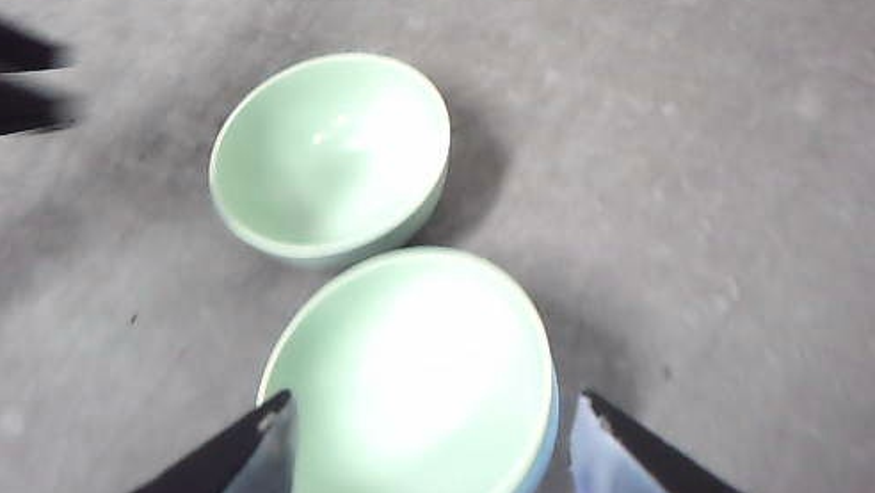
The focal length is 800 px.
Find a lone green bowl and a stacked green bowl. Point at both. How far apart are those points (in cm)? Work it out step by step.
Lone green bowl: at (331, 152), depth ≈ 49.7 cm
Stacked green bowl: at (417, 401), depth ≈ 39.1 cm
Offset across the image ≈ 14.7 cm
Depth offset = 49.7 - 39.1 = 10.6 cm
Distance = sqrt(offset across the image^2 + depth offset^2) = sqrt(14.7^2 + 10.6^2) = 18.1 cm
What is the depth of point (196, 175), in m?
0.52
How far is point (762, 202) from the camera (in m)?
0.43
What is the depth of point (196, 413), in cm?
43.4
